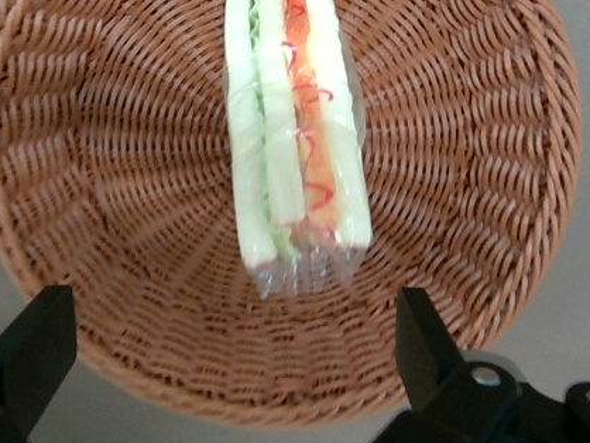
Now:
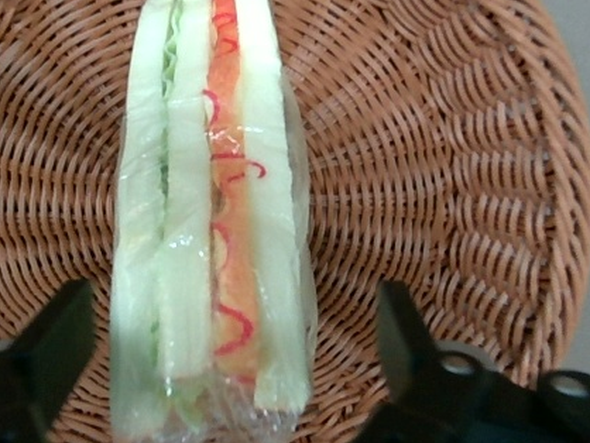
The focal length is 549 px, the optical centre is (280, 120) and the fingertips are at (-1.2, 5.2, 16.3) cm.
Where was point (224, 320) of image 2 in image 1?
[312, 191]
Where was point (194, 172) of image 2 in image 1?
[281, 98]
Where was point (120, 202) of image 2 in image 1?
[231, 120]
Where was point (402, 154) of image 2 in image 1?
[430, 95]
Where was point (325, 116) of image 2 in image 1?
[369, 66]
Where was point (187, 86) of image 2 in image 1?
[270, 40]
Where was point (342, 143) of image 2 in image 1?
[382, 86]
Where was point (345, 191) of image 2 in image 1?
[385, 125]
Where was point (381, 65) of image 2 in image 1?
[412, 25]
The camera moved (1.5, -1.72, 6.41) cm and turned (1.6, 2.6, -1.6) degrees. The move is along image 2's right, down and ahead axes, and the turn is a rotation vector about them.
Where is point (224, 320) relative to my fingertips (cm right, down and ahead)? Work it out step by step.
Match in image 1: (312, 191)
Lens distortion: small
With the camera's turn undone = (312, 191) rotated by (-1.6, -2.6, 1.6) degrees = (285, 207)
Disparity in y = 207 − 320 = -113 px
Pixels from centre = 207 − 120 = 87 px
Depth = (focal length × move down − pixels from centre × move ahead) ÷ disparity = (549 × (-1.72) − 87 × 6.41) ÷ (-113) = (-944.28 − 557.67) ÷ (-113) = -1501.95 ÷ (-113) = 13.3 cm
Right of the camera = (x − centre x) × depth ÷ focal length = (224 − 280) × 13.3 ÷ 549 = -1.4 cm
Down from the camera = (y − centre y) × depth ÷ focal length = (320 − 120) × 13.3 ÷ 549 = 4.8 cm
Offset = (right, down, depth) − fingertips = (-1.4, 4.8, 13.3) − (-1.2, 5.2, 16.3) = (-0.2, -0.4, -3.0) cm
Is that point where the fingertips would close? maybe
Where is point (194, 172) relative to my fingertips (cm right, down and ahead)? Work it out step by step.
Match in image 1: (281, 98)
Lens distortion: small
With the camera's turn undone = (281, 98) rotated by (-1.6, -2.6, 1.6) degrees = (256, 113)
Disparity in x = 256 − 194 = 62 px
Pixels from centre = 256 − 280 = -24 px
Depth = (focal length × move right − pixels from centre × move ahead) ÷ disparity = (549 × 1.5 − (-24) × 6.41) ÷ 62 = (823.5 − (-153.84)) ÷ 62 = 977.34 ÷ 62 = 15.8 cm
Right of the camera = (x − centre x) × depth ÷ focal length = (194 − 280) × 15.8 ÷ 549 = -2.5 cm
Down from the camera = (y − centre y) × depth ÷ focal length = (172 − 120) × 15.8 ÷ 549 = 1.5 cm
Offset = (right, down, depth) − fingertips = (-2.5, 1.5, 15.8) − (-1.2, 5.2, 16.3) = (-1.3, -3.7, -0.5) cm
Is that point where the fingertips would close? no
